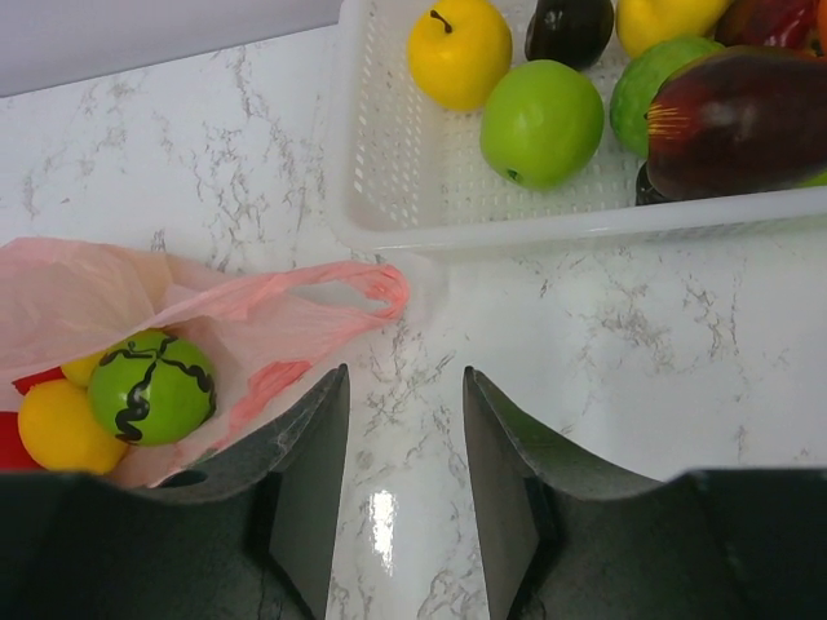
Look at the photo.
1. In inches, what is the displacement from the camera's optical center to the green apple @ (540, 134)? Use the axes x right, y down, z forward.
[3.1, -4.3, 12.2]
